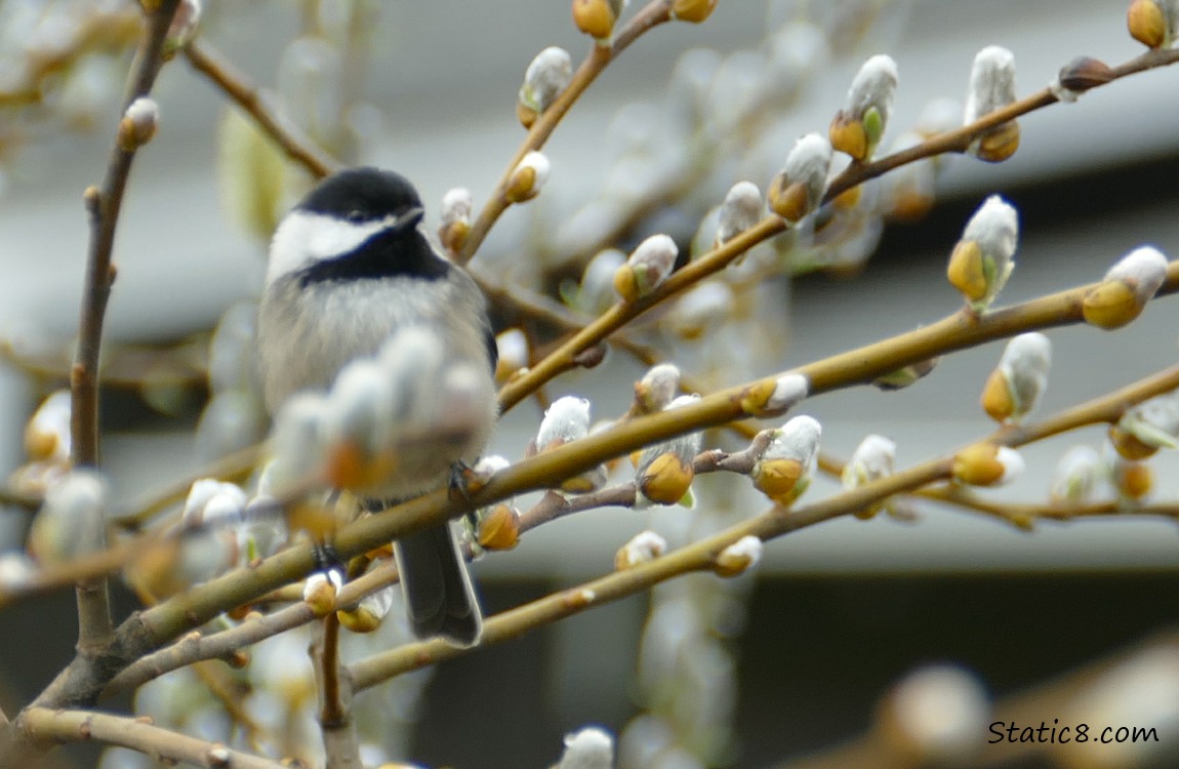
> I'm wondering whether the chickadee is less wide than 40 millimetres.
No
